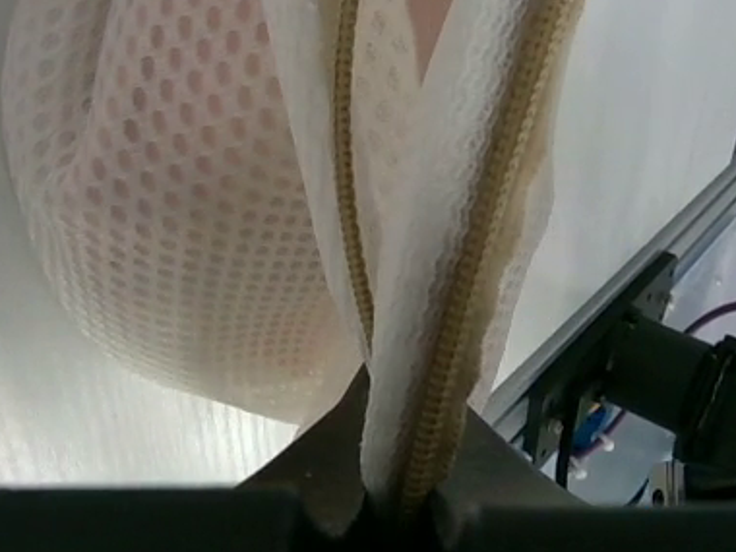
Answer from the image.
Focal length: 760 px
### What depth does the camera see pixel 204,117 at?
About 13 centimetres.

### Are the camera and pixel 649,287 separated by more than 70 centimetres? Reply YES or NO.
NO.

### camera to pixel 10,494 distance pls
About 4 centimetres.

### Can you tell how far pixel 140,109 is from the camera?
About 13 centimetres.

### Let me know the depth of pixel 547,248.
About 39 centimetres.

